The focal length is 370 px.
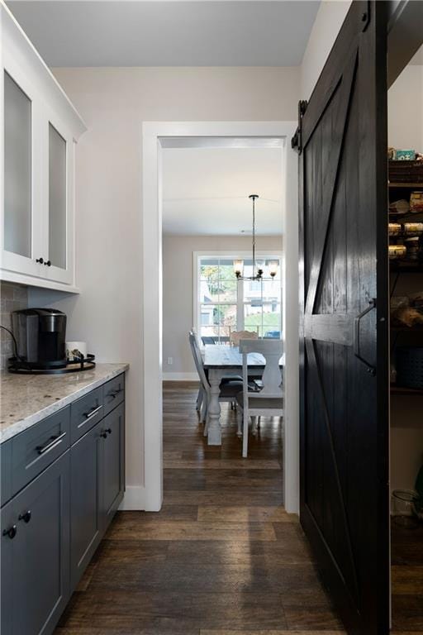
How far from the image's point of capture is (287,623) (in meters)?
1.43

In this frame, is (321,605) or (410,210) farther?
(410,210)

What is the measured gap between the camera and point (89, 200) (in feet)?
7.57

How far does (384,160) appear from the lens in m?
1.06

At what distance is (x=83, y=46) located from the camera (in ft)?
6.98

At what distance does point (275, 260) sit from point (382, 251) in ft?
20.3

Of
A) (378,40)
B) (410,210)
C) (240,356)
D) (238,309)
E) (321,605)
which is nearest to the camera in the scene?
(378,40)

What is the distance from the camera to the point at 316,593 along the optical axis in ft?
5.22

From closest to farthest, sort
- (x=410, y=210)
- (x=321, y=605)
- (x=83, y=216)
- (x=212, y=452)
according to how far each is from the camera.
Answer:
(x=321, y=605) → (x=410, y=210) → (x=83, y=216) → (x=212, y=452)

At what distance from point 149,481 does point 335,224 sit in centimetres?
183

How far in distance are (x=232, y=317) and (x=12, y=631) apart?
6.28 metres

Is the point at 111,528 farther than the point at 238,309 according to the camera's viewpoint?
No

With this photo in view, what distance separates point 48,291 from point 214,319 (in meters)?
4.95

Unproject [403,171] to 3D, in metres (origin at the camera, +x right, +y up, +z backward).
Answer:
(1.01, 0.76, -1.93)

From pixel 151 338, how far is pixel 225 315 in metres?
4.87

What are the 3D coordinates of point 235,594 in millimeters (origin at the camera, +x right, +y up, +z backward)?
(101, -1193, -1585)

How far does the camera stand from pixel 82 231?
2312 millimetres

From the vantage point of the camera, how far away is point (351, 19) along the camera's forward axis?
1270 millimetres

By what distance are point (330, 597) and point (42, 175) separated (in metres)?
2.33

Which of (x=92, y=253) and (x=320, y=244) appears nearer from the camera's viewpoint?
(x=320, y=244)

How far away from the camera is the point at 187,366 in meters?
7.02

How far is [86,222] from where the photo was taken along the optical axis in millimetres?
2311

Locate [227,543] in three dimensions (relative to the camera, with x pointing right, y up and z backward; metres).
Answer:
(0.09, -1.19, -1.95)
